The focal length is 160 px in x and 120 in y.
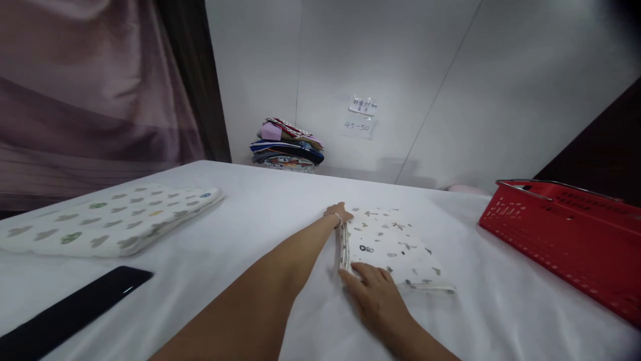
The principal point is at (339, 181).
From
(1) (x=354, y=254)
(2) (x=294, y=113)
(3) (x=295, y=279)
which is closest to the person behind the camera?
(3) (x=295, y=279)

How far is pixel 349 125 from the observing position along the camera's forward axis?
4.048 ft

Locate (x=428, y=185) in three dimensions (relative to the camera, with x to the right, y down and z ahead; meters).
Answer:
(0.972, 0.060, 1.704)

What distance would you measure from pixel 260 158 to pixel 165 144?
0.762m

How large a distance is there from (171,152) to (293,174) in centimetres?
111.6

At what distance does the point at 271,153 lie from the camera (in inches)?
38.74

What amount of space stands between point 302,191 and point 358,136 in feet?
3.011

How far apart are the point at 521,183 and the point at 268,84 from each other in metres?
1.459

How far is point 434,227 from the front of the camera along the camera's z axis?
534 mm

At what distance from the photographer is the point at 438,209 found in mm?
668

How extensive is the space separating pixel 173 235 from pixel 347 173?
50.41 inches

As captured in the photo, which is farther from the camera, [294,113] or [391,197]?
[294,113]

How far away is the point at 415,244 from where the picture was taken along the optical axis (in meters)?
0.424

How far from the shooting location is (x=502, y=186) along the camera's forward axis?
1.717 feet

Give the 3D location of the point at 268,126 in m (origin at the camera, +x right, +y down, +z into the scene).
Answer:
(-0.444, -0.452, 0.973)

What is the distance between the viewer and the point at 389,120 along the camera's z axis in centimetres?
124.8

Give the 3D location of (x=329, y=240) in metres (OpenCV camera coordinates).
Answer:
(-0.030, 0.218, 0.430)

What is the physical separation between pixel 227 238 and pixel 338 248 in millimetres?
279

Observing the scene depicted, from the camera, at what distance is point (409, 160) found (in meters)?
1.496

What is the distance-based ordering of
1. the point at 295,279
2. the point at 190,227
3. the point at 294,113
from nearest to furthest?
1. the point at 295,279
2. the point at 190,227
3. the point at 294,113

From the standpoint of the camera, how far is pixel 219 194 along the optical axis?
0.508m

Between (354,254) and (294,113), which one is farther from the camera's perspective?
(294,113)

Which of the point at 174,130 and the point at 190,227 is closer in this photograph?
the point at 190,227
